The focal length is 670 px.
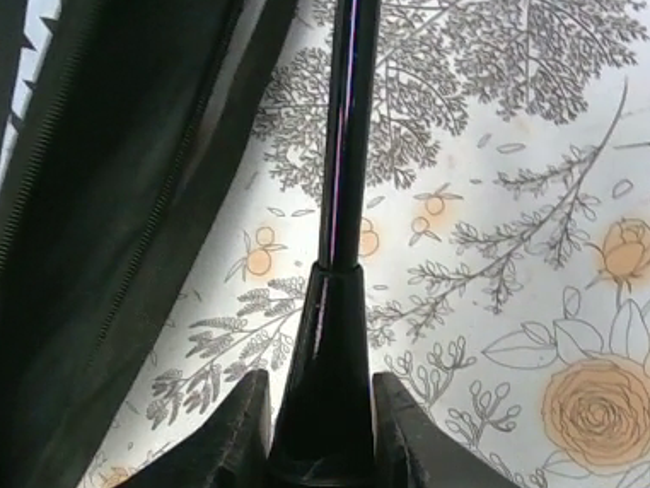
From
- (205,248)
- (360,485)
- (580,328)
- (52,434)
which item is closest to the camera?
(360,485)

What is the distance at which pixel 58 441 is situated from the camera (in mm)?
254

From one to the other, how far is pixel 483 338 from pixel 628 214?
0.064 m

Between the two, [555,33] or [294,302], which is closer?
[555,33]

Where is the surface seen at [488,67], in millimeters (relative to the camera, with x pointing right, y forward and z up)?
(57, 238, 61)

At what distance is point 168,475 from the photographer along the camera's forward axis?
8.7 cm

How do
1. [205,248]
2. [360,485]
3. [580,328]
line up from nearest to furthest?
[360,485]
[580,328]
[205,248]

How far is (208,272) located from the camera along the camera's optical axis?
0.286 m

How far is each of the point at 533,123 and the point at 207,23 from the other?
124 millimetres

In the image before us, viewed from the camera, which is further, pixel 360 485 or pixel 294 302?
pixel 294 302

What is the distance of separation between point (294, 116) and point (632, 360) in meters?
0.153

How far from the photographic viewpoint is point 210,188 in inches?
10.62

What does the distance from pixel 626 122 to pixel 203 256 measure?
6.68 inches

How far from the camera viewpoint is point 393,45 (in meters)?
0.252

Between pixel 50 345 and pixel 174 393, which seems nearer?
pixel 50 345

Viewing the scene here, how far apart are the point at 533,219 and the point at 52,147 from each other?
166 mm

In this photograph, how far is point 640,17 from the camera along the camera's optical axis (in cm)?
21.8

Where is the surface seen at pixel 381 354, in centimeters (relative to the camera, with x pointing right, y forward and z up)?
(2.2, 25.7, -4.3)

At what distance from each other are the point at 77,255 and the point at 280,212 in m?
0.079

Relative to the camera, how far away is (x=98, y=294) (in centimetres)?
25.0

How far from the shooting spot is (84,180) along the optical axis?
24.1 cm

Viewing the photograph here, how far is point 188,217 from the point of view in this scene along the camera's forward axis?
0.268 meters

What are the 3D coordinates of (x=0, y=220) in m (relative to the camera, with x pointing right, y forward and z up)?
(-0.110, 0.227, 0.008)
